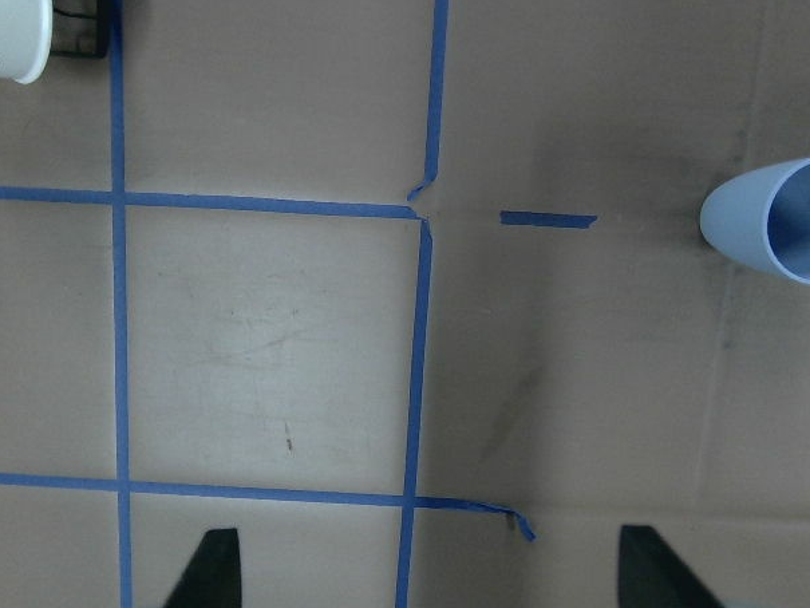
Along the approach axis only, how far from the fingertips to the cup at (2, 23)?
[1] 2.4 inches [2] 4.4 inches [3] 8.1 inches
3
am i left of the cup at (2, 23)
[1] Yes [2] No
2
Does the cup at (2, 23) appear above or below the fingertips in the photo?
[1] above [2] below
1
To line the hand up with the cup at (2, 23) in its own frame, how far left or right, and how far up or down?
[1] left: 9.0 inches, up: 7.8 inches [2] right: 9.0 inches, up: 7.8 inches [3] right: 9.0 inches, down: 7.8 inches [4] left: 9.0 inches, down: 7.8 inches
1
